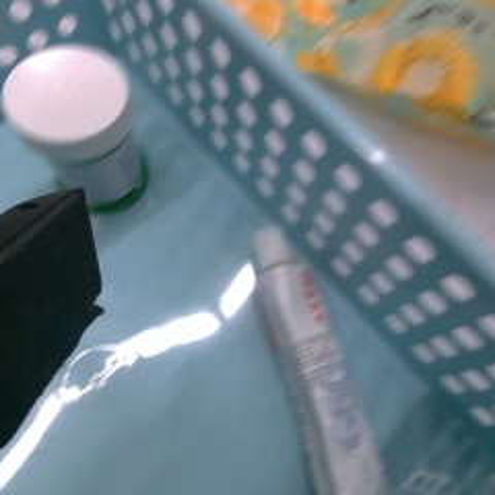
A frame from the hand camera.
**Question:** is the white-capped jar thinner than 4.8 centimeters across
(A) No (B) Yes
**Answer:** B

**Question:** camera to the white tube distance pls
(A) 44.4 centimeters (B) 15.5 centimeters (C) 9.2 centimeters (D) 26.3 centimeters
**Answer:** B

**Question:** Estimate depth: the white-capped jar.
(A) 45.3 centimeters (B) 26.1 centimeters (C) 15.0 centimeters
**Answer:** C

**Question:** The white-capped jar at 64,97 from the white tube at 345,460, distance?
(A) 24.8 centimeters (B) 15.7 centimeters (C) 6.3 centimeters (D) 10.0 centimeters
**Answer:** B

